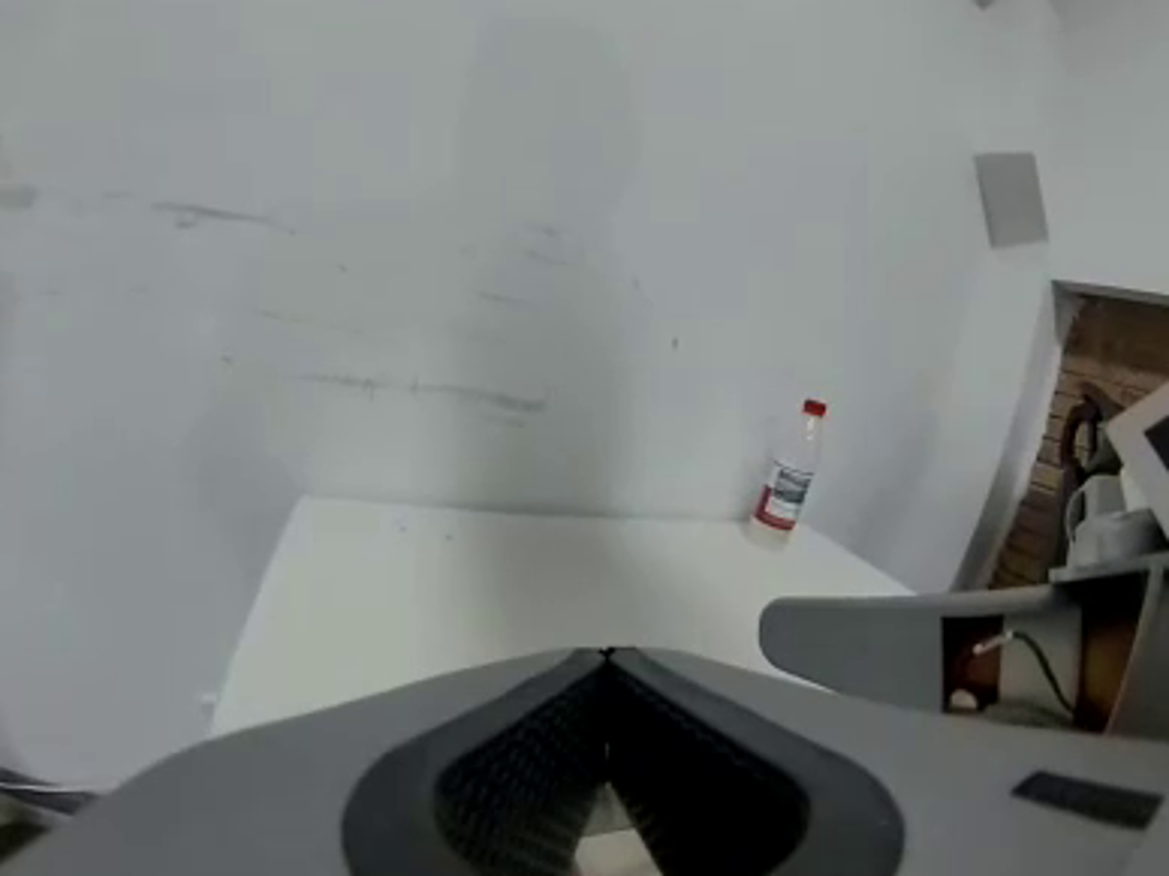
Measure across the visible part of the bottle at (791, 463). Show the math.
Real size ≈ 19.0 cm
Edges: (775, 527), (808, 402)
Apparent size = √((808 - 775)² + (527 - 402)²) = 129 px
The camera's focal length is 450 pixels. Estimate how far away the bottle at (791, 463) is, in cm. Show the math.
Distance = focal length · real size / apparent size = 450 · 19.0 / 129 = 66.3 cm
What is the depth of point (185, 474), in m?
0.405
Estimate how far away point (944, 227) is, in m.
0.817
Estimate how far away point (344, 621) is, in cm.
31.1
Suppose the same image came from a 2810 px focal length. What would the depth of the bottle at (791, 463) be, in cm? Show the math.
Distance = focal length · real size / apparent size = 2810 · 19.0 / 129 = 413.9 cm
